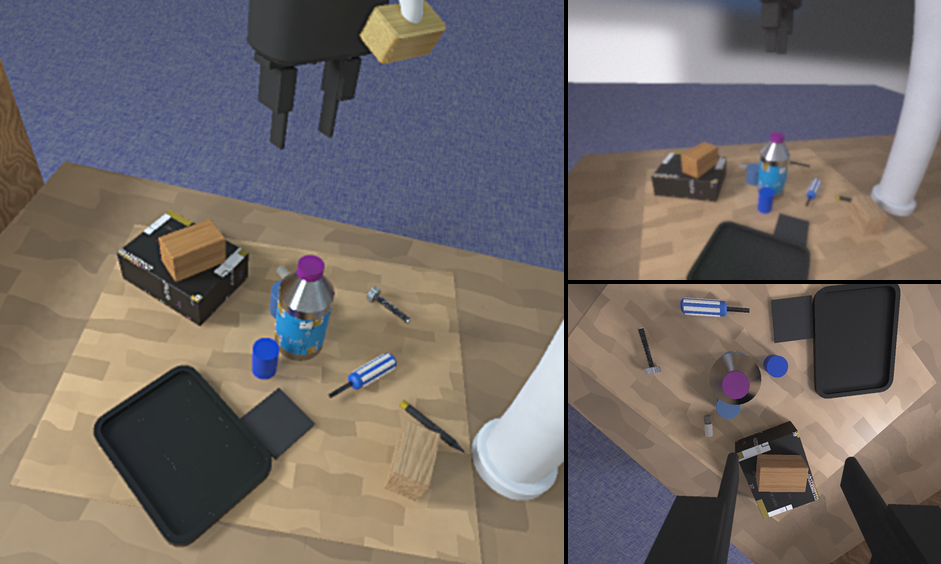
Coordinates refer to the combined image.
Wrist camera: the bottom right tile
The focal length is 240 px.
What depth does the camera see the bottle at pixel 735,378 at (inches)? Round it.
Approximately 10 in.
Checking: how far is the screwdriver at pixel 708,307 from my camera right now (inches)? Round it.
Approximately 14 in.
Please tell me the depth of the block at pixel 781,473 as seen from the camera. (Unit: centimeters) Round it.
Approximately 36 cm.
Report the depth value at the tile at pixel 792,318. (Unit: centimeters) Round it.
Approximately 38 cm.
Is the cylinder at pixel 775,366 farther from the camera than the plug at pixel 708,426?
No.
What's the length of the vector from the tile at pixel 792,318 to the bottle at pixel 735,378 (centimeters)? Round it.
Approximately 19 cm.
